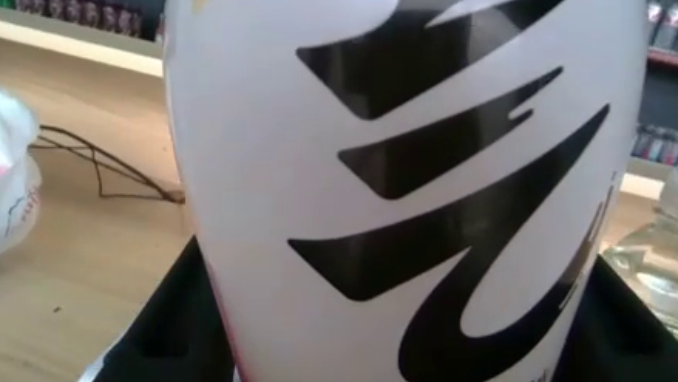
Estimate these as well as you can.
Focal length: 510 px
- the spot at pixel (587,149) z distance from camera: 0.061 m
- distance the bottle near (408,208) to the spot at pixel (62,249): 0.472 m
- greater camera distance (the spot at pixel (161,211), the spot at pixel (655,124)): the spot at pixel (655,124)
